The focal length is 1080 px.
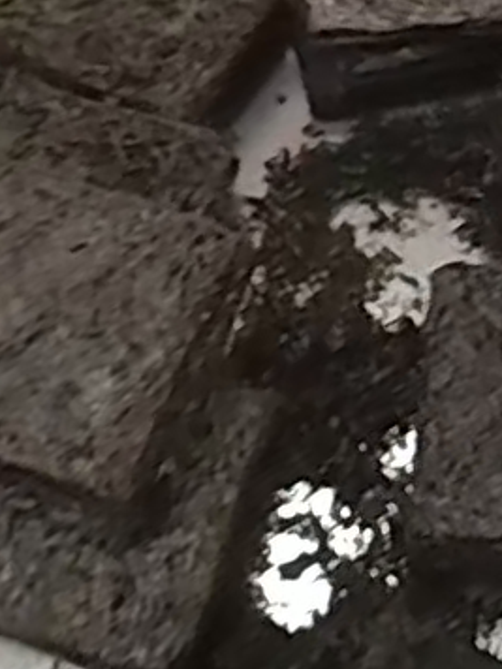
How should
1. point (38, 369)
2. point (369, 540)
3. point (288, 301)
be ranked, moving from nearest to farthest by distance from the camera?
point (38, 369) < point (369, 540) < point (288, 301)

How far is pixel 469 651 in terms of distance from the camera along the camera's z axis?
67.8 centimetres

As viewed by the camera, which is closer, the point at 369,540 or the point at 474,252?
the point at 369,540

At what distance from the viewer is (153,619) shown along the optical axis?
2.156 ft

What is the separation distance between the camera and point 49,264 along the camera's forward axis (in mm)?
678

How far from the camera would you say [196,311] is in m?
0.660

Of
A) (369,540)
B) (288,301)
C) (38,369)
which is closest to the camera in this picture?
(38,369)

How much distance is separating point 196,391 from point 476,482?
0.180 meters

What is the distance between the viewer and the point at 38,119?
0.818m

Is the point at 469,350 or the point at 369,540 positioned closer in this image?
the point at 469,350

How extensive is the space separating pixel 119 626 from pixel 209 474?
104mm

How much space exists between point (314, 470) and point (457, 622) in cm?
13.7

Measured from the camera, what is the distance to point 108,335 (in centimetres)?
65.7

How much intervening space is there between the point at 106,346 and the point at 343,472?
0.196 metres

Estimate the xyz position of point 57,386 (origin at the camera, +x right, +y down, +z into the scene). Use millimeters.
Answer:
(-114, 30, 650)

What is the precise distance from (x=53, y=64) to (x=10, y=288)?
261 mm

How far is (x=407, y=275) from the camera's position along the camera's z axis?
32.00 inches

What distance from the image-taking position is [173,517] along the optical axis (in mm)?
684

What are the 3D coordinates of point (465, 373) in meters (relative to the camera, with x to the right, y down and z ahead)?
(0.129, 0.023, 0.650)

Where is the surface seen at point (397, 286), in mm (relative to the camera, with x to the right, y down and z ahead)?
(110, -36, 809)

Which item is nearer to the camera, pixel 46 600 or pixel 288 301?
pixel 46 600

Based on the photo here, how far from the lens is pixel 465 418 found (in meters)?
0.635

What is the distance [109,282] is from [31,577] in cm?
18.7
